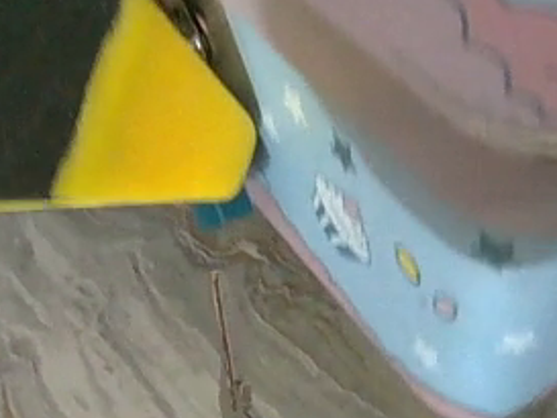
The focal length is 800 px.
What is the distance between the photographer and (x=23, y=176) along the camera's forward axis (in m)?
0.119

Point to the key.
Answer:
[235,398]

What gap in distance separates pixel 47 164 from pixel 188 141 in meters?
0.026

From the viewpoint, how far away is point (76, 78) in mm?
120

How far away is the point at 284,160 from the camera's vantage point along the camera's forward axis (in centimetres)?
14.6

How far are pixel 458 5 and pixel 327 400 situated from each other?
0.414ft

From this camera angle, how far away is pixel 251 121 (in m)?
0.146

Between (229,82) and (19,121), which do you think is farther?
(229,82)

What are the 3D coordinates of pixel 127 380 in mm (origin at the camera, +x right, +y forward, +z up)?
(-43, 226, -48)

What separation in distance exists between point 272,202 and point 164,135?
0.038m

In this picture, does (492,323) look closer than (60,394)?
Yes

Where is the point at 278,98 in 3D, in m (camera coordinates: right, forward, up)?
(0.000, 0.133, 0.019)

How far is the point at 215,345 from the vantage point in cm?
22.1

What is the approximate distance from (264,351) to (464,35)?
0.438ft

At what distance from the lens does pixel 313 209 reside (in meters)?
0.146

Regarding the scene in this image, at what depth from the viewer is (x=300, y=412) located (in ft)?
0.673

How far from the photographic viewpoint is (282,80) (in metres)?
0.128

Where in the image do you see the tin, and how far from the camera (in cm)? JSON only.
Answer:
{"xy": [545, 1], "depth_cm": 10.2}
